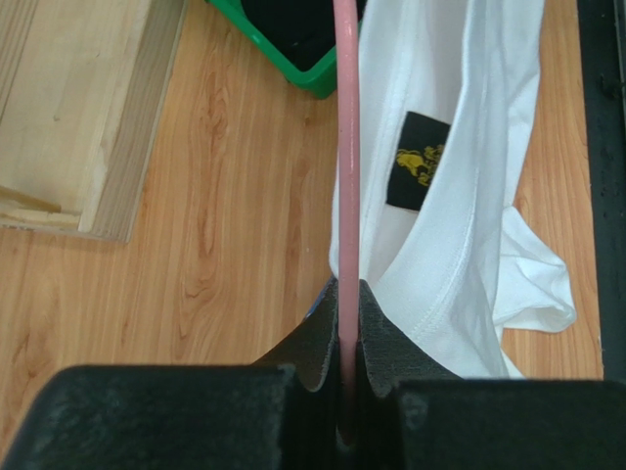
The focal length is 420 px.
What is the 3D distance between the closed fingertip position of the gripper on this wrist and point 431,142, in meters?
0.070

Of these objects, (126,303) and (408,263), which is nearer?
(408,263)

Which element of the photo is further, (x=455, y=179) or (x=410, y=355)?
(x=455, y=179)

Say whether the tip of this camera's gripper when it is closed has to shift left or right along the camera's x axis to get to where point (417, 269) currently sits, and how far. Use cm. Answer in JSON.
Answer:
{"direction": "right", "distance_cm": 2.5}

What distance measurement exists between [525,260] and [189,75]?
16.07 inches

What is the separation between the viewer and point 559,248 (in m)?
0.338

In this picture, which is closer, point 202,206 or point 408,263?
point 408,263

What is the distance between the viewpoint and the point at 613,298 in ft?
1.062

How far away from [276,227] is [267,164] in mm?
68

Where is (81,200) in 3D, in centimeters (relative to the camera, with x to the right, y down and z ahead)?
(-25.7, -3.9, 49.7)

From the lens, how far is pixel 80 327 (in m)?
0.468

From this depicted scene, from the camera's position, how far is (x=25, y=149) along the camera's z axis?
53.9 cm

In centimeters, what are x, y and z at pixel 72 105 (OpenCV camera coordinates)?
(-28.5, -15.5, 53.2)

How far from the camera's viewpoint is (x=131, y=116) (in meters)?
0.458

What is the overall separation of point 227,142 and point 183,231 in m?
0.105

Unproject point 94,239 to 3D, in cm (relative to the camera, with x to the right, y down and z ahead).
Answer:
(-23.8, 0.5, 48.6)

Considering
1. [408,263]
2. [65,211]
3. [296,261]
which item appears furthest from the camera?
[65,211]

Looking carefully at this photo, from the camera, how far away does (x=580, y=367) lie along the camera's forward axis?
0.316m

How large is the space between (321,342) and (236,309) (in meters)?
0.338

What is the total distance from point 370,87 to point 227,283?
305mm

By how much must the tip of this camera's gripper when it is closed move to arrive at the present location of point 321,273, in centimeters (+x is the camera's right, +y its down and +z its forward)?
(-0.5, 1.7, 25.0)

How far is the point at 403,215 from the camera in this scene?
169mm

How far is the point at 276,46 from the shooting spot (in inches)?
16.70

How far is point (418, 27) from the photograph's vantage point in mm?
165

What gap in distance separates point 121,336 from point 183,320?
2.82 inches

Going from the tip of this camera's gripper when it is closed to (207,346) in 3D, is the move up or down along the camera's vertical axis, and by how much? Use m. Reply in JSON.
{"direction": "down", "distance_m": 0.088}

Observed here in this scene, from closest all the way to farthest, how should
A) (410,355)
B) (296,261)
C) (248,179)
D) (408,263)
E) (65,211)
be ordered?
(410,355)
(408,263)
(296,261)
(248,179)
(65,211)
